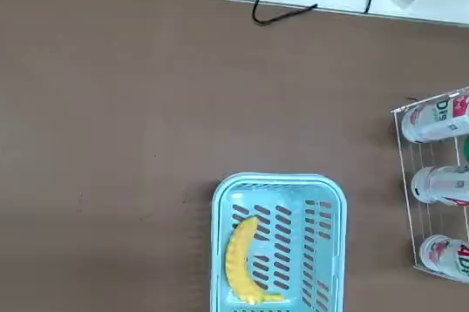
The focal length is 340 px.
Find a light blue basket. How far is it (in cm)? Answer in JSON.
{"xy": [298, 245], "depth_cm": 64.7}
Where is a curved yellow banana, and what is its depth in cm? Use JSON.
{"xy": [242, 284], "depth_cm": 63.1}
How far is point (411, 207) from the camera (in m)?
0.662
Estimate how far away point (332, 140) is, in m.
0.650
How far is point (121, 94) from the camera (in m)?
0.623
